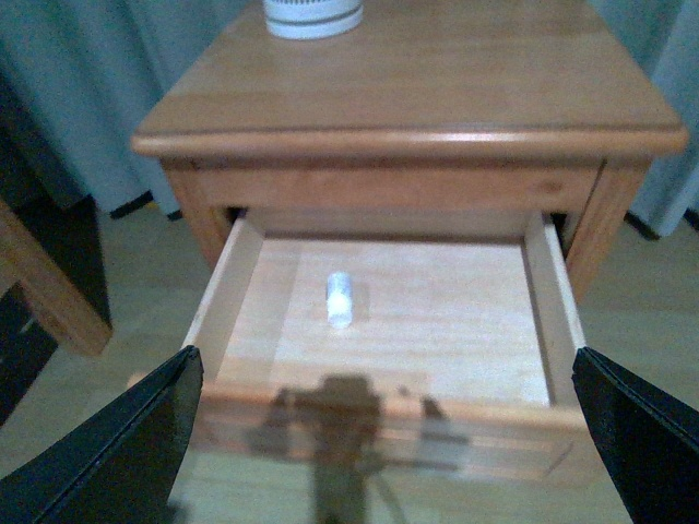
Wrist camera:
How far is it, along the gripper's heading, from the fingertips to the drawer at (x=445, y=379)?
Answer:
Roughly 9.9 inches ahead of the tips.
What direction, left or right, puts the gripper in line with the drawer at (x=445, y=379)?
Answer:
Right!
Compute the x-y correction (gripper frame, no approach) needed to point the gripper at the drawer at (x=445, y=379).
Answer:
Go 3.5 inches to the right and 9.9 inches down.
